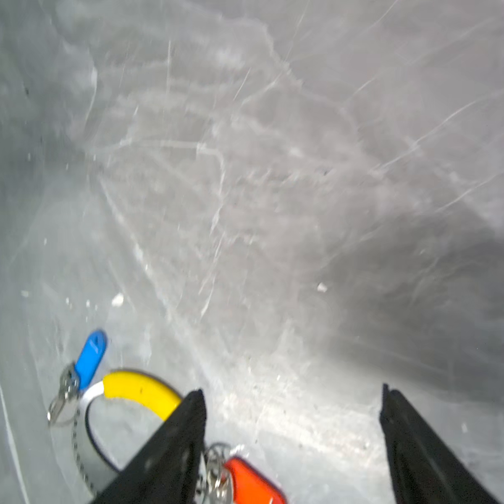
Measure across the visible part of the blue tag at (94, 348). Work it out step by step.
Real span ≈ 4.3 cm
Edge pixels: (79, 379), (103, 331)
Apparent span = √((103 − 79)² + (379 − 331)²) = 54 px
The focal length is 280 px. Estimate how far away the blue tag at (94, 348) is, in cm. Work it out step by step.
Depth = focal length × real span ÷ apparent span = 280 × 4.3 ÷ 54 = 22.3 cm
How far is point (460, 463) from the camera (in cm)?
6.4
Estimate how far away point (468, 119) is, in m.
0.168
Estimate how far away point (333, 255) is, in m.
0.182
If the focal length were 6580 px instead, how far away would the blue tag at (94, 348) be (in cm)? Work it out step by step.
Depth = focal length × real span ÷ apparent span = 6580 × 4.3 ÷ 54 = 524.0 cm
